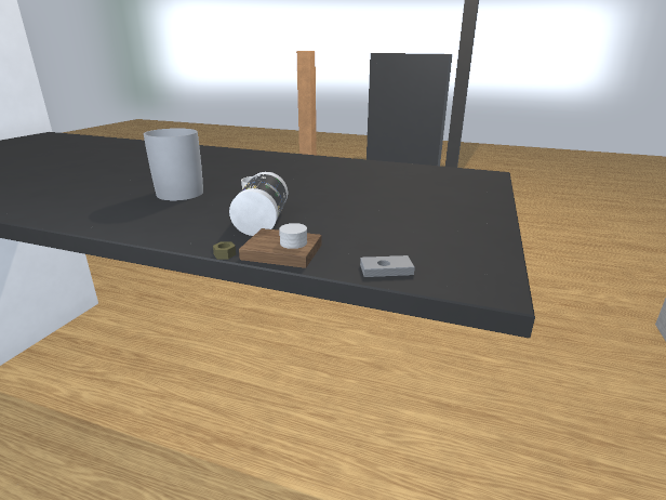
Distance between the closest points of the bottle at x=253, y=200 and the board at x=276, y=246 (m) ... 0.007
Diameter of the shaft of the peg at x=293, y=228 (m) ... 0.036
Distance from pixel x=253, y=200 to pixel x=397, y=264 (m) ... 0.226
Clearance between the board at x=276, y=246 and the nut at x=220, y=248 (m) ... 0.011
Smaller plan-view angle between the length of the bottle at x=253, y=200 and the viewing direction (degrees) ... 3
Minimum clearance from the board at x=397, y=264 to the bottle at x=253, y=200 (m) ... 0.148
